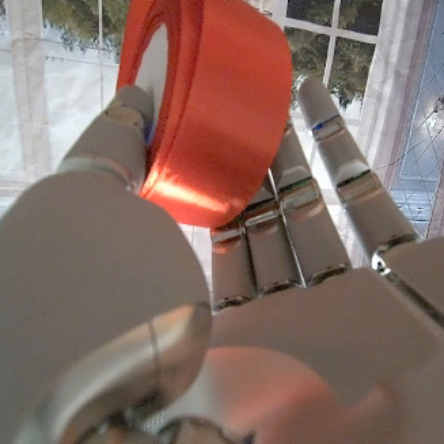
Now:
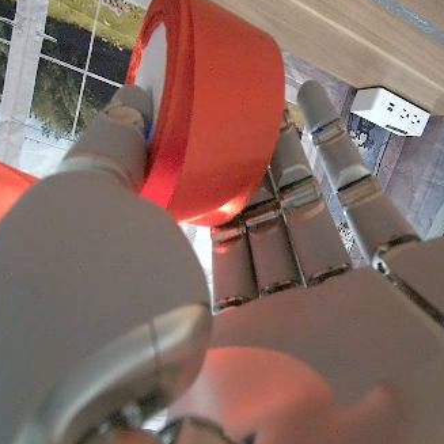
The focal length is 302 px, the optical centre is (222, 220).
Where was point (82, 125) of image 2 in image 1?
[109, 25]
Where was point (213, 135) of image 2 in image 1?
moved
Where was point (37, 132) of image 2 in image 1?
[58, 46]
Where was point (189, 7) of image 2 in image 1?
moved
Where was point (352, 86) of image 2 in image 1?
out of view
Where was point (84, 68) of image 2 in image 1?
out of view
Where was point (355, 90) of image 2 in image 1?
out of view
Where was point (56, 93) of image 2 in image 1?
out of view
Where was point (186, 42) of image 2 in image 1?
moved
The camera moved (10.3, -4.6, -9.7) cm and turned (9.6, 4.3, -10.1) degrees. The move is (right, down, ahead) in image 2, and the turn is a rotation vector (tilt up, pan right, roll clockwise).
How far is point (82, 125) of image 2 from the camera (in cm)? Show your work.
Match in image 1: (109, 25)
Lens distortion: small, but non-square pixels can throw off triangulation
Depth by eye ≈ 54.1 cm
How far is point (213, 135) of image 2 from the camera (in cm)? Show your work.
Match in image 1: it moved, so can't triangulate
Depth by eye ≈ 9.5 cm
